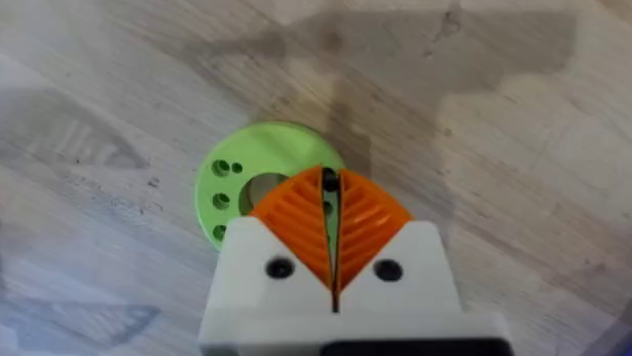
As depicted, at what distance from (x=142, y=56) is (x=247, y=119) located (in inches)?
2.58

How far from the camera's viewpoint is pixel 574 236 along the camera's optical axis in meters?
0.227

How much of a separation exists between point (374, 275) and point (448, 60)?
0.424 ft

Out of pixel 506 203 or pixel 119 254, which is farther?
pixel 119 254

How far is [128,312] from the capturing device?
0.263 metres

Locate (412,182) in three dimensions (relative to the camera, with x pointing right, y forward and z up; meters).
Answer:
(0.057, 0.222, -0.003)

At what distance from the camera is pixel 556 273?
0.236 m

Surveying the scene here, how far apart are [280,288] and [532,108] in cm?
17.1

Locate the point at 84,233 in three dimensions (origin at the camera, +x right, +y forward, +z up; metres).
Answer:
(-0.148, 0.244, -0.035)

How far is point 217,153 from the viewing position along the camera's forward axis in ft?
0.658

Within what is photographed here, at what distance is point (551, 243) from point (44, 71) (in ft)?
1.028

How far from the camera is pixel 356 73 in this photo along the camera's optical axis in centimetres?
20.4

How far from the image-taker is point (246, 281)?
0.441 ft

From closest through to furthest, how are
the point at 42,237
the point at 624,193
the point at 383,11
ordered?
the point at 383,11
the point at 624,193
the point at 42,237

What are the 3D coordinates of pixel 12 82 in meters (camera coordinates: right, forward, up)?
(-0.170, 0.214, 0.054)

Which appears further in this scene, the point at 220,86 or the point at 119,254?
the point at 119,254

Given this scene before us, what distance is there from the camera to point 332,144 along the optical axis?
216 millimetres

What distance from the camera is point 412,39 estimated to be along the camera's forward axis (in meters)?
0.198

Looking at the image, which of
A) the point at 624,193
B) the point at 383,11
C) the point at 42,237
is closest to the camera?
the point at 383,11

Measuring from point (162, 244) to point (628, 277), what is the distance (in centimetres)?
29.8

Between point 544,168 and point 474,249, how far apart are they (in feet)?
0.208

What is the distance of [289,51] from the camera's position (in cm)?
20.2
